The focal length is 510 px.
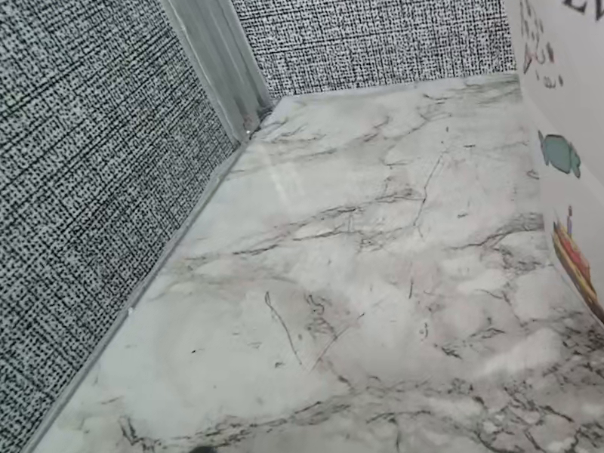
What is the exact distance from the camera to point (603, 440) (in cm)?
18.1

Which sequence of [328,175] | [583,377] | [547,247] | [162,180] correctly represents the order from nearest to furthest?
[583,377], [547,247], [328,175], [162,180]

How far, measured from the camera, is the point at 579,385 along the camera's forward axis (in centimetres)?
20.0

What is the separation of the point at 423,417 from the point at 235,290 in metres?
0.148

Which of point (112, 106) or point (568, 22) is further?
point (112, 106)

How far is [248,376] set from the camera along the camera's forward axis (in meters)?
0.280

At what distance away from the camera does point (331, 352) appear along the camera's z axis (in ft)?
0.880

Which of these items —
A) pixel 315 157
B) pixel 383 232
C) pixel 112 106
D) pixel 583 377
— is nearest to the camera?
pixel 583 377

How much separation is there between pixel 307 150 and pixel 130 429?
21.5 centimetres

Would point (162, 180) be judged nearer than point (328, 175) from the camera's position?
No

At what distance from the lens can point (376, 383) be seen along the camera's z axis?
245 millimetres

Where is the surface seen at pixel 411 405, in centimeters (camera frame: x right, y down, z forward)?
(4.9, 7.5, 22.8)

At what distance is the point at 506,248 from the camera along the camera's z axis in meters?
0.267

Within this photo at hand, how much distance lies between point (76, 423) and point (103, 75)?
24.7cm

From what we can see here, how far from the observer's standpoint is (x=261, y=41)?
21.20 inches

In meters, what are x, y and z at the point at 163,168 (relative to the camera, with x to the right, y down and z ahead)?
(-0.112, -0.049, 0.494)

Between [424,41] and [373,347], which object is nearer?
[373,347]

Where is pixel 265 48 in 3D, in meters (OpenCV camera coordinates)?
(-0.033, -0.171, 0.541)

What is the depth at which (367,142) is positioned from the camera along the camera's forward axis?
1.307ft

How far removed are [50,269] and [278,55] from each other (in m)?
0.267

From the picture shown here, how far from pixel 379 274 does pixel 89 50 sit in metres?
0.286

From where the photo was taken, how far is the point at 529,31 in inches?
5.82
